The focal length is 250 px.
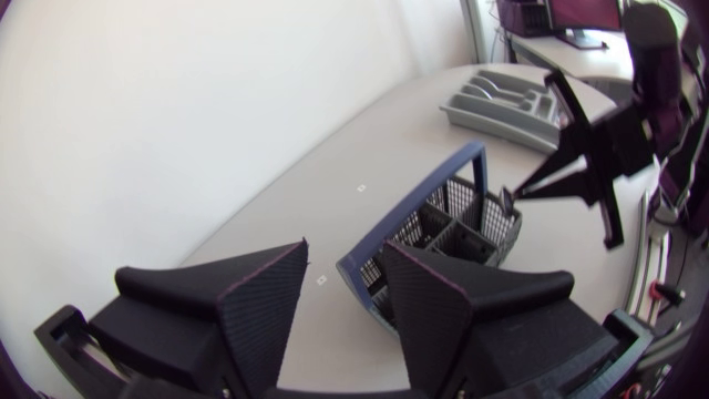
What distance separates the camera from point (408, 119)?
72.4cm

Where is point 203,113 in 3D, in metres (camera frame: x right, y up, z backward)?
(-0.360, 0.172, -0.555)

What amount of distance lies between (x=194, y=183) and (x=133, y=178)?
18.0cm

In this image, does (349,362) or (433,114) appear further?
(433,114)

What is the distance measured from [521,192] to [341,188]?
1.489 ft

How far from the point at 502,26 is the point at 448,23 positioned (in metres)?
0.421

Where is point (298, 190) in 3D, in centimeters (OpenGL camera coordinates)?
(-12.3, -2.5, -66.8)

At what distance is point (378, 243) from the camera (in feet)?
0.710

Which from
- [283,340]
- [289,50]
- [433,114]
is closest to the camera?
[283,340]

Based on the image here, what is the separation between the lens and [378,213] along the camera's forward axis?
0.514m

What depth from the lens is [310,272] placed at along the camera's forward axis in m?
0.466

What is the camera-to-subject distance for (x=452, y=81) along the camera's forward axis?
31.58 inches

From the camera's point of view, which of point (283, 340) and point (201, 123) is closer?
point (283, 340)

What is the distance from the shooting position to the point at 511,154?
0.481 meters

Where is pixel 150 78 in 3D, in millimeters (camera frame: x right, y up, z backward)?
(-464, 246, -430)

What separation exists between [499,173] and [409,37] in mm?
715

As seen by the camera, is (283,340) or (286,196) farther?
(286,196)

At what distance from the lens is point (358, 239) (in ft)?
1.586

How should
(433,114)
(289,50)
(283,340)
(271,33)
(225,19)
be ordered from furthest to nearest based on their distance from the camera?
(433,114) > (289,50) > (271,33) > (225,19) > (283,340)

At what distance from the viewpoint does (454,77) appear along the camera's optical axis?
82.4 centimetres

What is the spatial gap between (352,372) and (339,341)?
0.059 m

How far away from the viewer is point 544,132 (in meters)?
0.464

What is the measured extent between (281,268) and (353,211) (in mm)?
469
